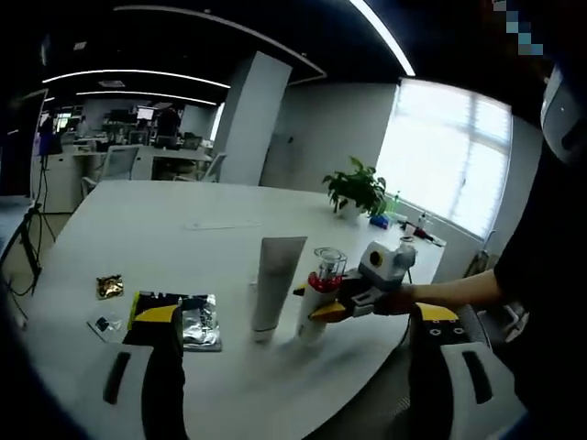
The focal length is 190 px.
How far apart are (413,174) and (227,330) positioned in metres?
2.586

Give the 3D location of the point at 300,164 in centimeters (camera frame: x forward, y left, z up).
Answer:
(345.3, -5.7, 101.3)

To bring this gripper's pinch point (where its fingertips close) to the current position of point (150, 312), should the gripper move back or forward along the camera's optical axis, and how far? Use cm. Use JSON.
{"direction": "back", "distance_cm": 5.0}

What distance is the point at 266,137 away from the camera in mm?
3038

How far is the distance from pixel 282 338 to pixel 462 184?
98.01 inches

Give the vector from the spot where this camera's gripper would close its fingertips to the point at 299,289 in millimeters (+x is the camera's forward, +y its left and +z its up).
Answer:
(157, -6, -54)

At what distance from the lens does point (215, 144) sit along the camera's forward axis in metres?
2.978

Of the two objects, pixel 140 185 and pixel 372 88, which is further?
pixel 372 88

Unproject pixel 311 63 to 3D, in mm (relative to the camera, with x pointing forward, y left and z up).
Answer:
(2441, -234, 2587)

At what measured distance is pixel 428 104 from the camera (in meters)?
1.813

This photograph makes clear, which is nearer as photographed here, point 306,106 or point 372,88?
point 372,88

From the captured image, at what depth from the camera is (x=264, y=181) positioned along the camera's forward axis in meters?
4.174

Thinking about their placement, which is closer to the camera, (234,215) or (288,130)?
(234,215)

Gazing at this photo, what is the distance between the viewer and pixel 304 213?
3.363 ft

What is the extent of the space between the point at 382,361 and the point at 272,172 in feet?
13.081

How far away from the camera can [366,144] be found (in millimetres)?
2552

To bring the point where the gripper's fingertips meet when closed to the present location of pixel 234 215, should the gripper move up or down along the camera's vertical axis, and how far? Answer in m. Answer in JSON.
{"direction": "up", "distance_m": 0.066}

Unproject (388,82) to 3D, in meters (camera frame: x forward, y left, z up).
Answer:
(2.152, -1.384, 2.094)

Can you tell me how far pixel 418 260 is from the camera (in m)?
0.801

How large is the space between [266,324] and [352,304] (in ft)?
0.413

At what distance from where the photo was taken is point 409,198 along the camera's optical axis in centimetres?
220.3

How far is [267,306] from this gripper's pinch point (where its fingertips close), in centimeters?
13.4

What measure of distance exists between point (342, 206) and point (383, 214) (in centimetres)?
38.1

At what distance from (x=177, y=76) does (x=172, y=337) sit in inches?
233.06

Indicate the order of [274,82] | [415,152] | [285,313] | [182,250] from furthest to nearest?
[274,82] → [415,152] → [182,250] → [285,313]

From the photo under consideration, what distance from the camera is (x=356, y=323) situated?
0.353m

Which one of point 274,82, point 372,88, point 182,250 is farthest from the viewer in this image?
point 274,82
